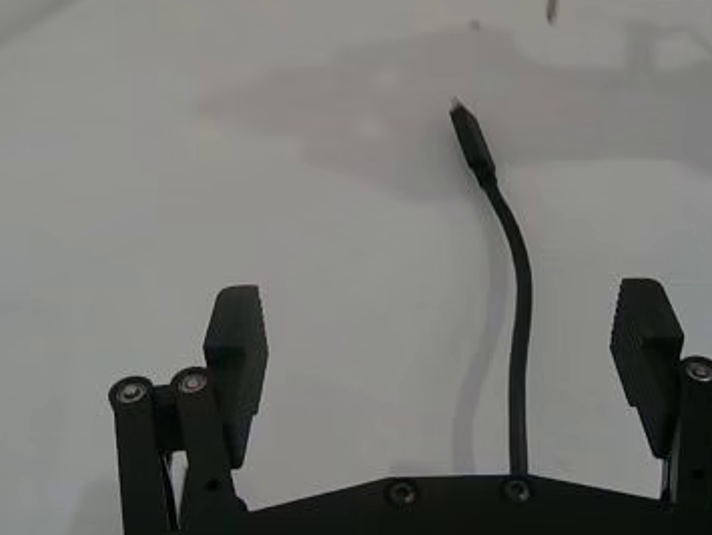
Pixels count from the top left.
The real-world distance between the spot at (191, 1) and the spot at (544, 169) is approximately 22 cm.
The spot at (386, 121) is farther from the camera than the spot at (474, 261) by 5 cm.
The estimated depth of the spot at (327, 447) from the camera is 25 cm.
